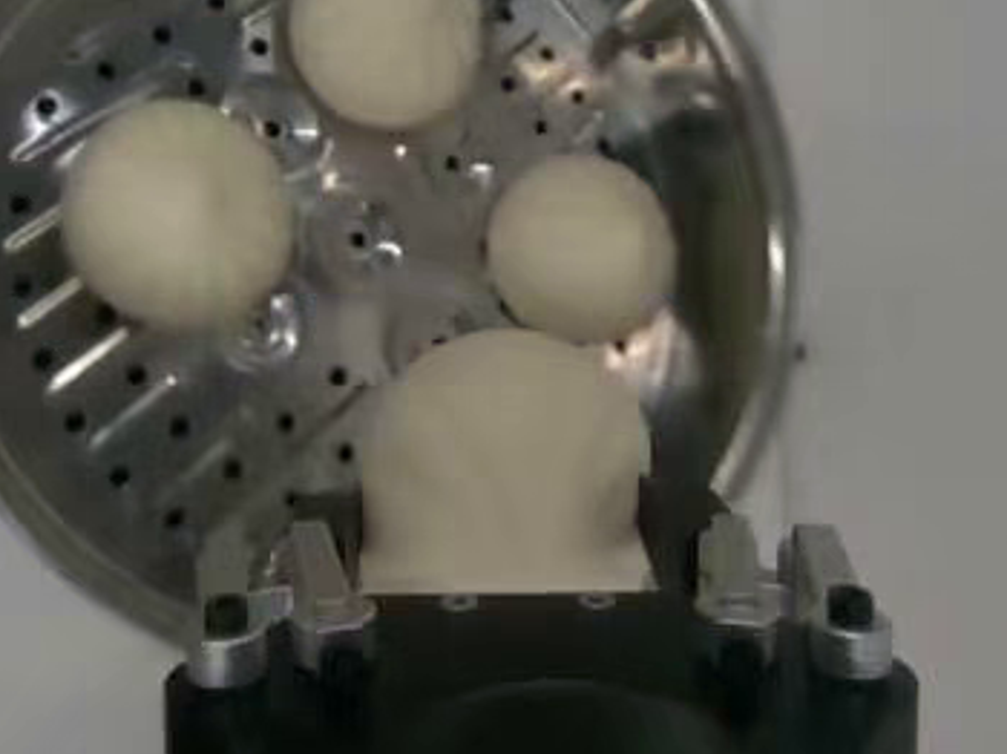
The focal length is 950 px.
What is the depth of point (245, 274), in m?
0.308
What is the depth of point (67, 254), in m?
0.314
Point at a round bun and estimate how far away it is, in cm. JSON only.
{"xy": [579, 231], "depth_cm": 34.9}
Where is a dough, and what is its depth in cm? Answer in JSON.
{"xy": [386, 7], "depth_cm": 33.2}
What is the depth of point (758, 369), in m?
0.335
